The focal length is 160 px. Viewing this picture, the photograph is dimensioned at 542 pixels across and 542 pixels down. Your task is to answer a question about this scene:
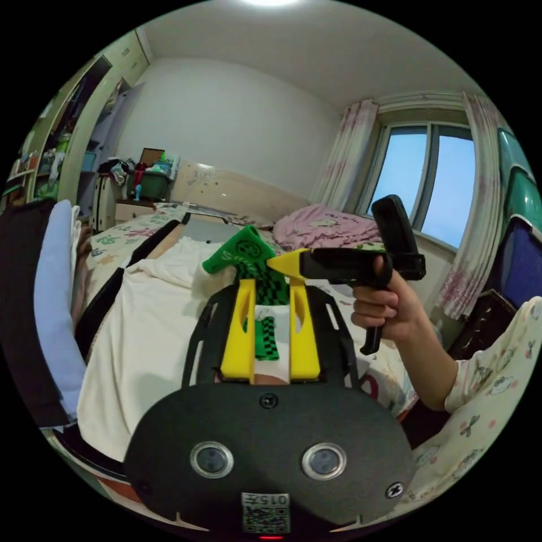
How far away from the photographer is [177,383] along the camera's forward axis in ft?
0.63

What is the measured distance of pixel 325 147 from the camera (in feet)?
7.86

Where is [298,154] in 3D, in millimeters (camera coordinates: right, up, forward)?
(482, 2251, 2399)

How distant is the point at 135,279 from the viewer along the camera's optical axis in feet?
1.17

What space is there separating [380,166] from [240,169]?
7.690 ft

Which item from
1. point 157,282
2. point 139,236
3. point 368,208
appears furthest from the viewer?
point 368,208

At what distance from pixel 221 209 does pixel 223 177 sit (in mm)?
550

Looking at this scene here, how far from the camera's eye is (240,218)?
2.06 m

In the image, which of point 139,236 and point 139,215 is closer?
point 139,236

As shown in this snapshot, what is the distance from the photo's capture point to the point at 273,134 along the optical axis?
2104mm

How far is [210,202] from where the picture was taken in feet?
7.57

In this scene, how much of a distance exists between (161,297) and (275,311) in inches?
12.64

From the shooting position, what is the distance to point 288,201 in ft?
9.09

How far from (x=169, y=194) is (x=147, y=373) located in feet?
9.00

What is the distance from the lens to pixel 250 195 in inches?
98.28

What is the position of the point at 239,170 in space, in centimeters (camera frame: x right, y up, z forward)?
(-55.9, 179.6, 228.5)

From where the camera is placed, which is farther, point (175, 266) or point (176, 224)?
point (176, 224)

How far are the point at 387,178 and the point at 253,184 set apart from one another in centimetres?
221.2

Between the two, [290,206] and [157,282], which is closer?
[157,282]

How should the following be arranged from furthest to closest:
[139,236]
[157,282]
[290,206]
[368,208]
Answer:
[290,206]
[368,208]
[139,236]
[157,282]

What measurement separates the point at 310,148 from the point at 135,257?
326.0 centimetres

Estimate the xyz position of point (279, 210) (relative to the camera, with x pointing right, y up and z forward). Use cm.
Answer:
(13.8, 121.7, 277.3)

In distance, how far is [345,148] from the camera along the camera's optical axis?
1.94 metres
